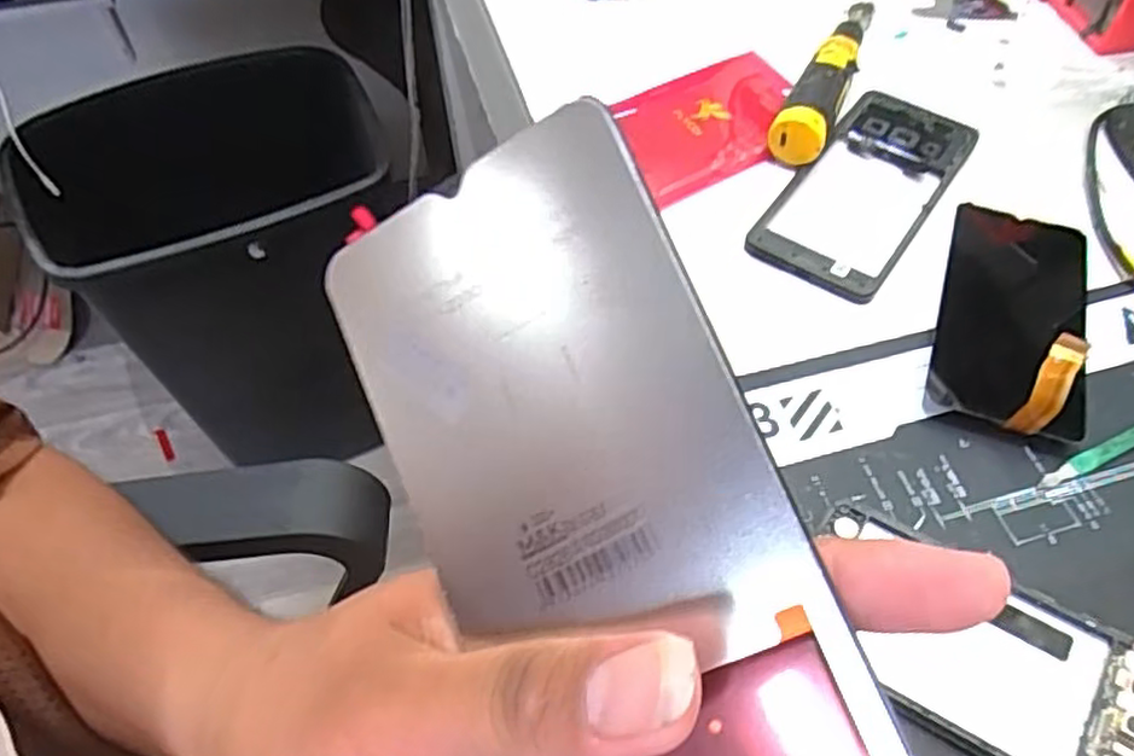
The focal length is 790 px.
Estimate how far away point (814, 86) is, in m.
0.465
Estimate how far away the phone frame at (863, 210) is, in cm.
44.5
